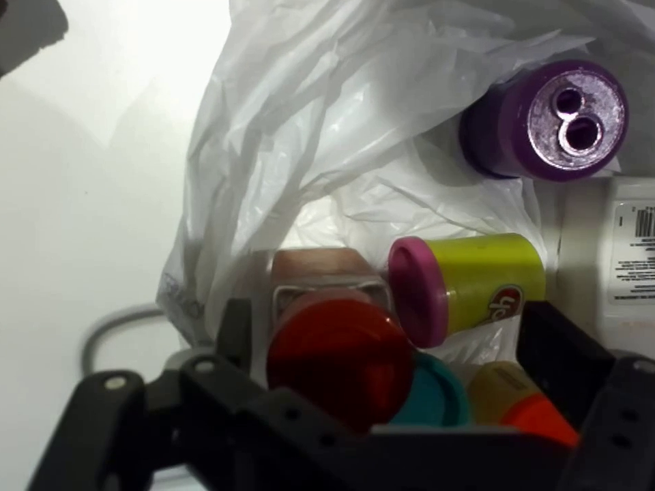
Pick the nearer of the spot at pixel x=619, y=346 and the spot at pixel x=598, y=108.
the spot at pixel x=598, y=108
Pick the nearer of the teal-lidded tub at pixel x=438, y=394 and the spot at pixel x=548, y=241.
the teal-lidded tub at pixel x=438, y=394
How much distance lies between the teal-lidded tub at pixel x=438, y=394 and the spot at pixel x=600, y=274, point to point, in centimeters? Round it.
9 centimetres
